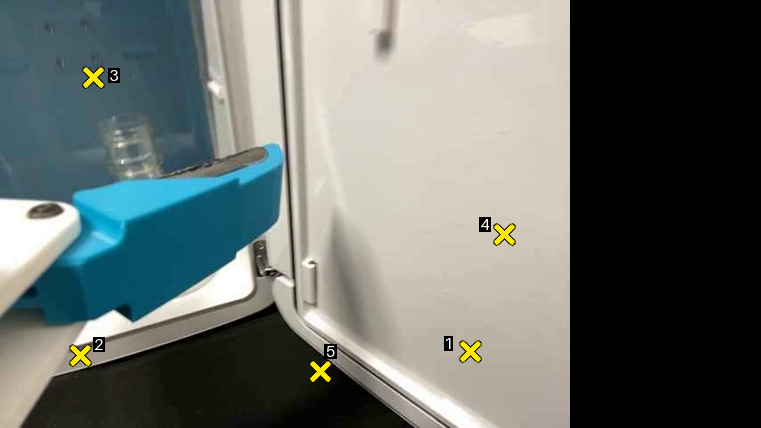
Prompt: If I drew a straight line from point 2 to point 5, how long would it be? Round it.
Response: Around 7 inches, point to point.

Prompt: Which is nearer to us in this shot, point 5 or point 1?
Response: Point 1 is closer to the camera.

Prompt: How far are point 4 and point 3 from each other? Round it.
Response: approx 14 inches

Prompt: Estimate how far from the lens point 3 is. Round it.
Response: About 14 inches.

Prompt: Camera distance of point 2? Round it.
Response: 11 inches or so.

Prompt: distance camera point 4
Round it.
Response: About 6 inches from the camera.

